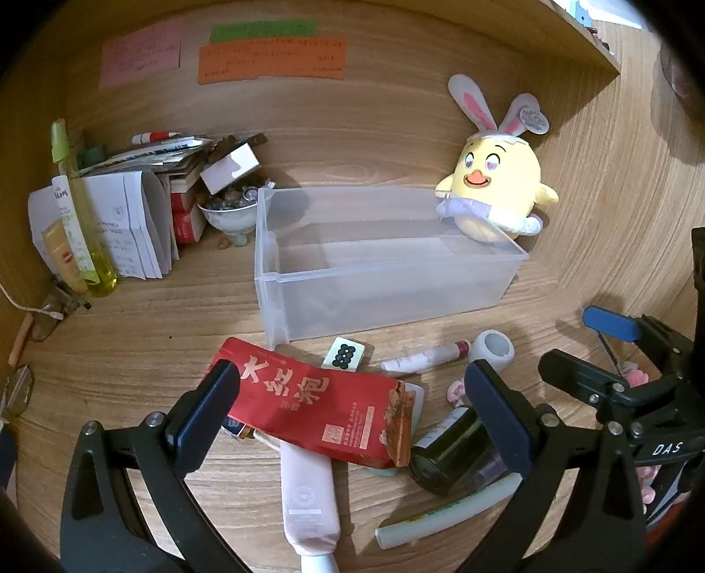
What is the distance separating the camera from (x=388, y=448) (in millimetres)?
127

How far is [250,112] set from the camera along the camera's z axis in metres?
0.307

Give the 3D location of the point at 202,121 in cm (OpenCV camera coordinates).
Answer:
(-21.4, -23.4, 29.1)

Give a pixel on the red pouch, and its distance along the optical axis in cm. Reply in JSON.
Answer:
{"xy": [322, 410], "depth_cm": 14.4}

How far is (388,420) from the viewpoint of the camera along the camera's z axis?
0.456 feet

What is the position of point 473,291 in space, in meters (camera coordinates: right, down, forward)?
(0.121, 0.006, 0.250)

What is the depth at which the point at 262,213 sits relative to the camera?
235 millimetres

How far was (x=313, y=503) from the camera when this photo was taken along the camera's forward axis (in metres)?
0.114

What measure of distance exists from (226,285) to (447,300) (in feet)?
0.747

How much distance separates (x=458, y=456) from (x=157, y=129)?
19.66 inches

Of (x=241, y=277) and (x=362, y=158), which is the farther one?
(x=362, y=158)

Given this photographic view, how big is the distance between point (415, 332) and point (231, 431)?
178mm

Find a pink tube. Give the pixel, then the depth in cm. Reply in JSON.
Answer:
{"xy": [309, 494], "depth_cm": 11.8}

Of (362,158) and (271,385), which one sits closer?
(271,385)

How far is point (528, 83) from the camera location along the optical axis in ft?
0.982

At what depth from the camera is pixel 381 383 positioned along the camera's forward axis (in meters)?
0.160

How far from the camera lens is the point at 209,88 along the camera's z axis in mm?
263

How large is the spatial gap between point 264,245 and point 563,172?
1.420 feet

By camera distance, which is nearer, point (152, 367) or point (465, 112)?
point (152, 367)
